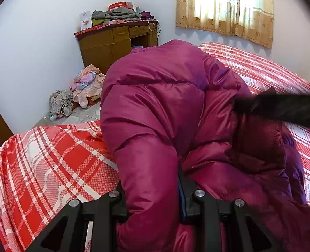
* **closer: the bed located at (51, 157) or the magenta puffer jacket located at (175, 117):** the magenta puffer jacket
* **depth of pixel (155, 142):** 9.4 cm
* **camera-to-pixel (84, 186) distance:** 12.7 cm
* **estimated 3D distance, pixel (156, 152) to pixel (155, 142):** 0.7 cm
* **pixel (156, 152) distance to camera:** 9.0 cm
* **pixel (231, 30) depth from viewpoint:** 132.1 cm
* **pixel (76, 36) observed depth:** 119.0 cm
